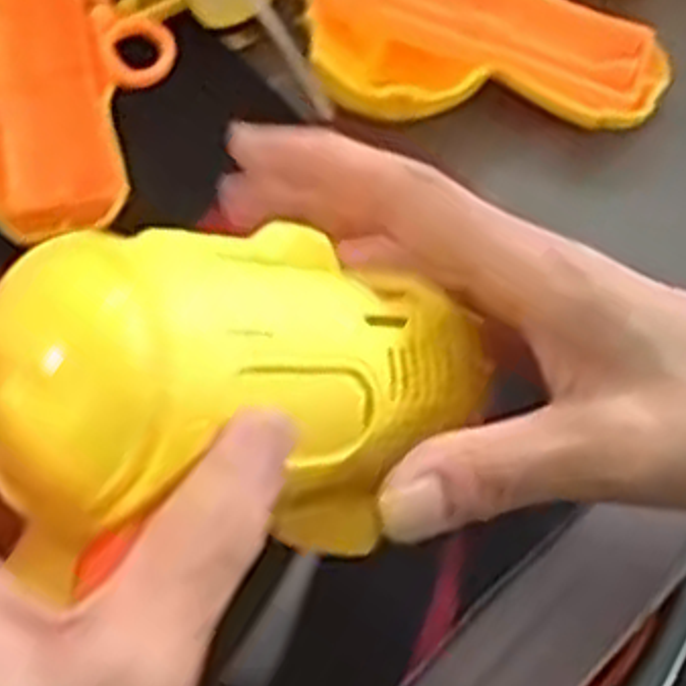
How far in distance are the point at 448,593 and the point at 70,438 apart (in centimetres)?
15.8

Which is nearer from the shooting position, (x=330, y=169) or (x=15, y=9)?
(x=330, y=169)

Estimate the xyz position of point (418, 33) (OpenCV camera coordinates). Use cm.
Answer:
(2.6, -10.5, 44.7)

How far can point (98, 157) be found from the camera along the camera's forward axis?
0.425 m

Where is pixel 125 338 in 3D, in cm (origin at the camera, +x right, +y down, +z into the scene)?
(-4.2, -0.1, 25.5)

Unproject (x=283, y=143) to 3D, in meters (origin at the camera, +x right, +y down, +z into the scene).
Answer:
(-0.014, -0.049, 0.324)

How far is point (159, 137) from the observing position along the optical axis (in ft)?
1.570

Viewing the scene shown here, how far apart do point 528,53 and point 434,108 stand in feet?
0.125

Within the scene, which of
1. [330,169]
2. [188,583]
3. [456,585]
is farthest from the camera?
[456,585]

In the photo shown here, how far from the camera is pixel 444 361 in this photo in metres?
0.326

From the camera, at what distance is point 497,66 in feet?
1.454

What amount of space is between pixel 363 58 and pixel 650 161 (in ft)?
0.341

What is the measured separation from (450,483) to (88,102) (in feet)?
0.682

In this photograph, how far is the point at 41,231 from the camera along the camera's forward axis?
41.9 centimetres

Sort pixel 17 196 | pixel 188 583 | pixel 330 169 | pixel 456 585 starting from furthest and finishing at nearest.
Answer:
pixel 17 196 → pixel 456 585 → pixel 330 169 → pixel 188 583

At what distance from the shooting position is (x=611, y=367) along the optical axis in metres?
0.305

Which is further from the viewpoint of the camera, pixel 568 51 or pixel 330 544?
pixel 568 51

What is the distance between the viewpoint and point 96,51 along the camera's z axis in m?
0.440

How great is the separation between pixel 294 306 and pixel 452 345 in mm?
57

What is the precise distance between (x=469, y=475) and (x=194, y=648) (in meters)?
0.080

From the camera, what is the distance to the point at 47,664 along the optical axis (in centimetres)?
23.4

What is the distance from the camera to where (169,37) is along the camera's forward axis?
1.447 ft
